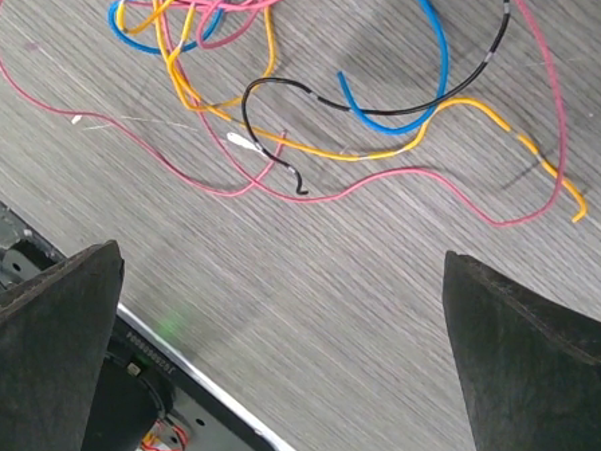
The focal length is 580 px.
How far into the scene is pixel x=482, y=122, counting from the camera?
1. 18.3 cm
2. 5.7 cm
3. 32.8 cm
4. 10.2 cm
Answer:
1.
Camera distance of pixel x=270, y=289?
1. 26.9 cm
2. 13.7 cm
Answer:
1.
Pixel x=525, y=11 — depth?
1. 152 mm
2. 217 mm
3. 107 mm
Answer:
1.
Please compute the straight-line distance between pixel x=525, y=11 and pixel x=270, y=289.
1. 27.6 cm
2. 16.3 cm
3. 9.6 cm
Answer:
2.
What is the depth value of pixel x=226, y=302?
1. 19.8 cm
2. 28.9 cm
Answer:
2.
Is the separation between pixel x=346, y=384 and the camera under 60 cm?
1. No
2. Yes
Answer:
2.
